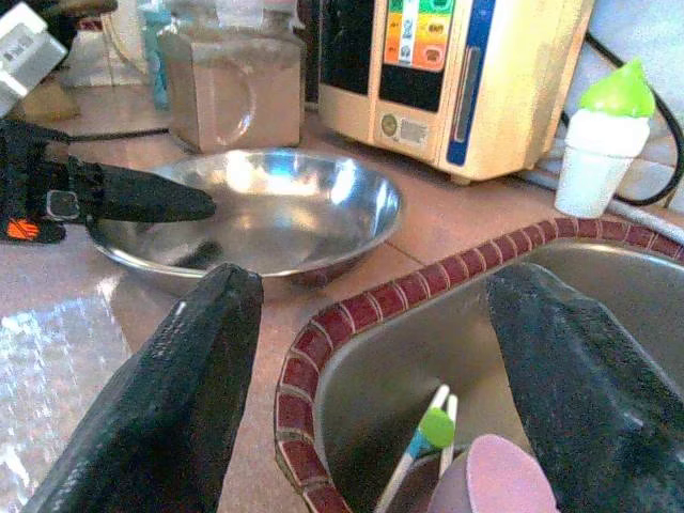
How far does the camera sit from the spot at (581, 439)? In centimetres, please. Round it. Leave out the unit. 6
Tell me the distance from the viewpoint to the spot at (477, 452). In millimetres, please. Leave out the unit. 250
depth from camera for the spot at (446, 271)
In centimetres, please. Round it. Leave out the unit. 27
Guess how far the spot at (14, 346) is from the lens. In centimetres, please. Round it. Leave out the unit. 18
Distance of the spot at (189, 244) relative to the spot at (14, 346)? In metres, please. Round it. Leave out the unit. 0.12
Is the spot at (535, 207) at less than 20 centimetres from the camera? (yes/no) No
